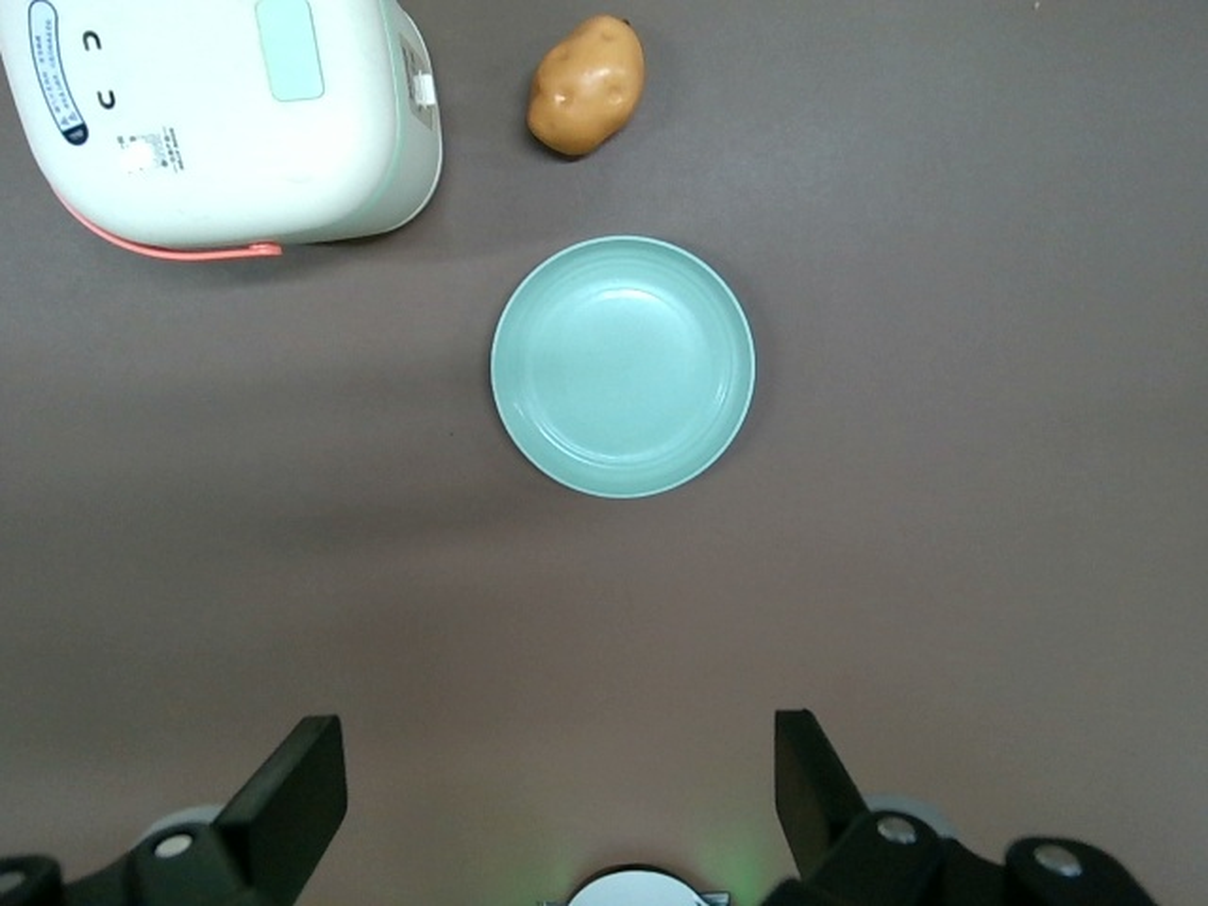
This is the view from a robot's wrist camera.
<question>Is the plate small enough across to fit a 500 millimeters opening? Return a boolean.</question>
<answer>True</answer>
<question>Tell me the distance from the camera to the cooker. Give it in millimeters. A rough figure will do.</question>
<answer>About 353 millimeters.</answer>
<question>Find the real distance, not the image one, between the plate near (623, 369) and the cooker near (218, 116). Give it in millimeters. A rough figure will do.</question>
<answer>I get 307 millimeters.</answer>
